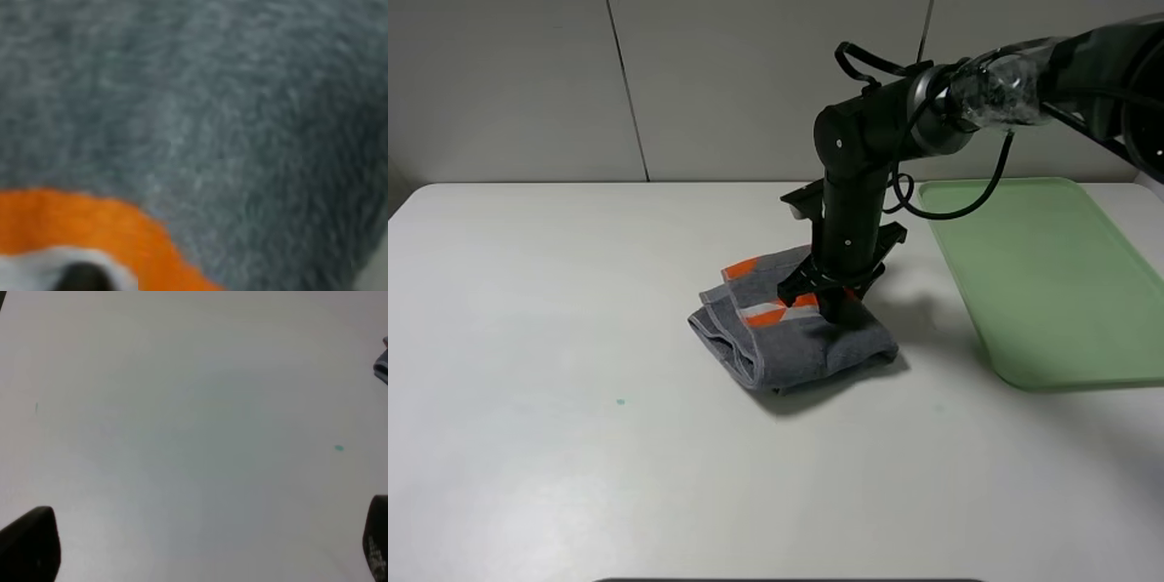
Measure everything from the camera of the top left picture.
| the spot at pixel (x=104, y=261) depth from viewpoint | 103 mm |
| the spot at pixel (x=129, y=246) distance to camera | 100 mm |
| more remote of the spot at pixel (x=376, y=275) and the spot at pixel (x=221, y=281) | the spot at pixel (x=376, y=275) |
| d(the spot at pixel (x=221, y=281), the spot at pixel (x=104, y=261)) | 22 mm |
| lens-to-spot at pixel (x=246, y=257) distance | 92 mm |
